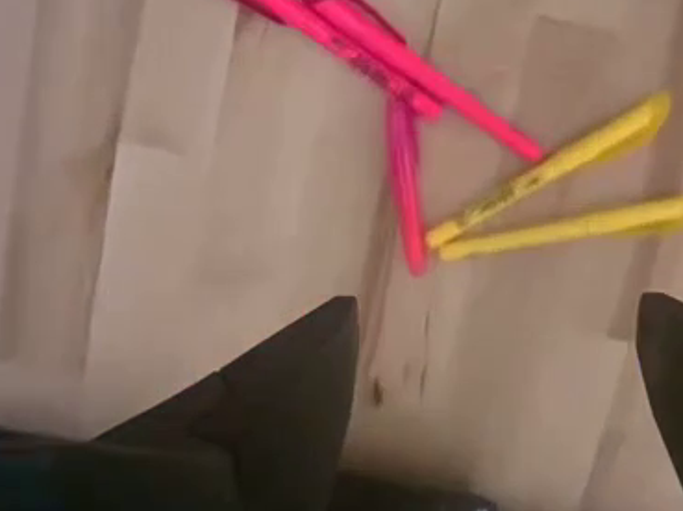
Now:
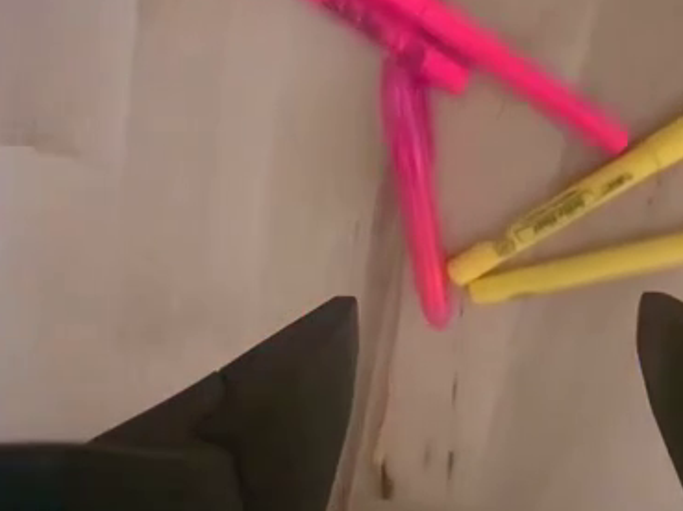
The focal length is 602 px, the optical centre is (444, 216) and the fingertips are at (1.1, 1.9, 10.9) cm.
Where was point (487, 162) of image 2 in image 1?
[452, 165]
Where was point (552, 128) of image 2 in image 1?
[494, 144]
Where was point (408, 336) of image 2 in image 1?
[396, 281]
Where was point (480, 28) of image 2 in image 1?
[449, 82]
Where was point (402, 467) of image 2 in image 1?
[389, 380]
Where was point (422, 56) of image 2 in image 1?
[413, 98]
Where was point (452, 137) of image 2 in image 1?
[430, 148]
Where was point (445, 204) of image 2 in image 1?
[424, 192]
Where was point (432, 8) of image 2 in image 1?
[419, 68]
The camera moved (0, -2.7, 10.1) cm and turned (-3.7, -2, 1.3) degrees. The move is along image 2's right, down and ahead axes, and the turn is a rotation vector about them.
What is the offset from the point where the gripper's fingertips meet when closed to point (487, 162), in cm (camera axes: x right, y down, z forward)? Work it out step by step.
In image 1: (452, 165)
Lens distortion: small
Without the rotation = (452, 165) rotated by (3.7, 2, -1.3) degrees = (472, 125)
Disparity in y = 125 − 162 = -37 px
Pixels from centre = 125 − 216 = -91 px
Depth = (focal length × move down − pixels from centre × move ahead) ÷ disparity = (602 × (-2.7) − (-91) × 10.1) ÷ (-37) = (-1625.4 − (-919.1)) ÷ (-37) = -706.3 ÷ (-37) = 19.1 cm
Right of the camera = (x − centre x) × depth ÷ focal length = (487 − 444) × 19.1 ÷ 602 = 1.4 cm
Down from the camera = (y − centre y) × depth ÷ focal length = (162 − 216) × 19.1 ÷ 602 = -1.7 cm
From the fingertips = (right, down, depth) − fingertips = (1.4, -1.7, 19.1) − (1.1, 1.9, 10.9) = (0.3, -3.6, 8.2) cm
Would closing now pinch that exact spot? no
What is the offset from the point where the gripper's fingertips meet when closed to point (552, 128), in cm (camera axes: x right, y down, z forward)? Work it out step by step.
In image 1: (494, 144)
Lens distortion: small
Without the rotation = (494, 144) rotated by (3.7, 2, -1.3) degrees = (514, 103)
Disparity in x = 514 − 552 = -38 px
Pixels from centre = 514 − 444 = 70 px
Depth = (focal length × move right − pixels from centre × move ahead) ÷ disparity = (602 × 0 − 70 × 10.1) ÷ (-38) = (0 − 707) ÷ (-38) = -707 ÷ (-38) = 18.6 cm
Right of the camera = (x − centre x) × depth ÷ focal length = (552 − 444) × 18.6 ÷ 602 = 3.3 cm
Down from the camera = (y − centre y) × depth ÷ focal length = (128 − 216) × 18.6 ÷ 602 = -2.7 cm
From the fingertips = (right, down, depth) − fingertips = (3.3, -2.7, 18.6) − (1.1, 1.9, 10.9) = (2.2, -4.6, 7.7) cm
Would closing now pinch that exact spot? no
